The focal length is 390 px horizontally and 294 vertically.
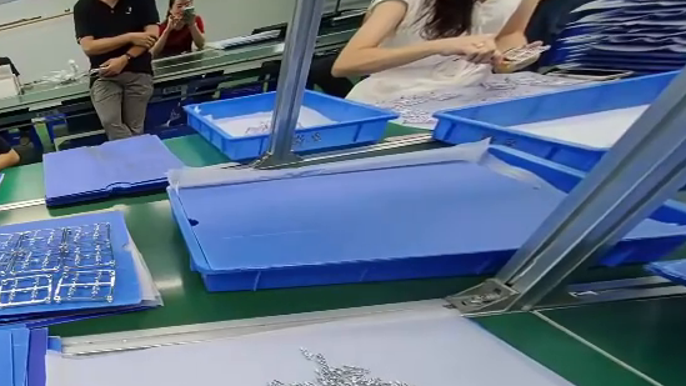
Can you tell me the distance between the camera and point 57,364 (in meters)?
0.361

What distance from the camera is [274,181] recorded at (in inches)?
34.95

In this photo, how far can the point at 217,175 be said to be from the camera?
867 millimetres

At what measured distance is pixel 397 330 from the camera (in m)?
0.601

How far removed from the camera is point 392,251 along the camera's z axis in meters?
0.700

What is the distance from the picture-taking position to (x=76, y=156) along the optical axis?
108.5 centimetres

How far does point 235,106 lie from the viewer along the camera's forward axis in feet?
5.081

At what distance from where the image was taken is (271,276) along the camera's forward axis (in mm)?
606

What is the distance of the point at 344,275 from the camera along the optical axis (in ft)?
2.122

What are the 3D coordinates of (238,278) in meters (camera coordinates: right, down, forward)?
(-0.098, 0.140, 0.593)

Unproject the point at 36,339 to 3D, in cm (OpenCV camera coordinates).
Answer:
(-31.7, 22.2, 39.0)
